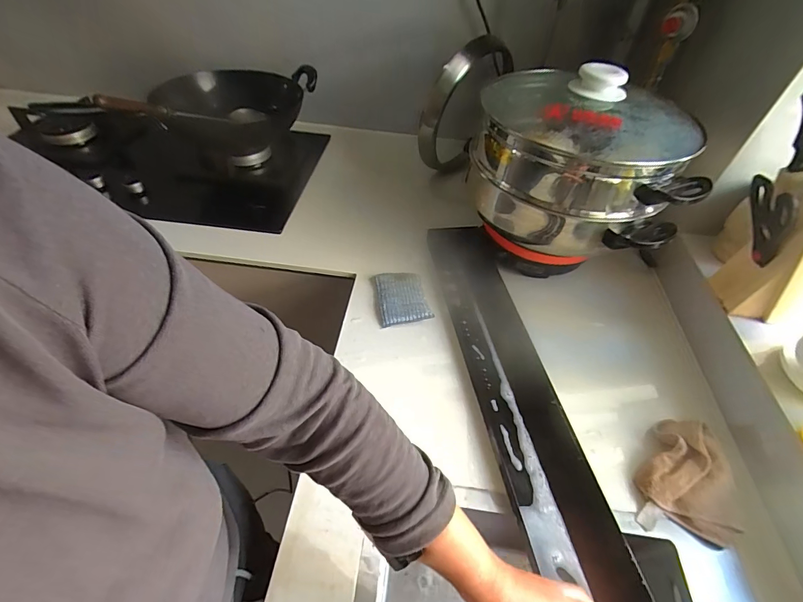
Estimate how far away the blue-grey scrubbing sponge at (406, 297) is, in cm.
68.4
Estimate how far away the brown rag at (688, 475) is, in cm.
50.1
